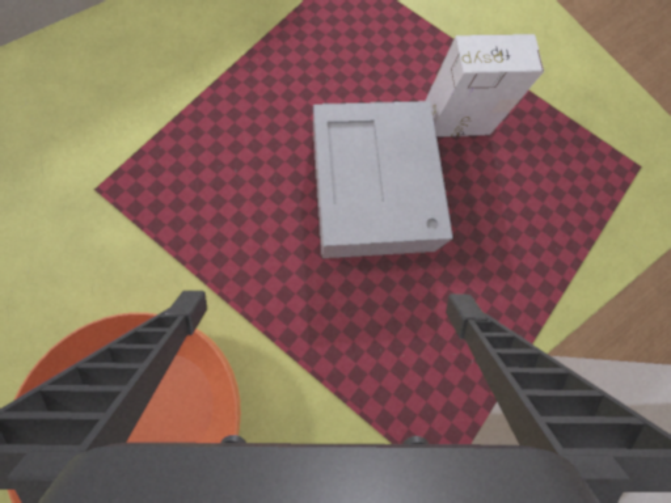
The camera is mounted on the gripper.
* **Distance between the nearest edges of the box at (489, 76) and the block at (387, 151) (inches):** 0.4
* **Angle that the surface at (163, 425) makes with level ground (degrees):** 0
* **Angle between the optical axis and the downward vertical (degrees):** 14
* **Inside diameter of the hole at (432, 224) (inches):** 0.4
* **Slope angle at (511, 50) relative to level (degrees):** 0
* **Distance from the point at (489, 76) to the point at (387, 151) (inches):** 4.2
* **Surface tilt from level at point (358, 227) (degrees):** 0
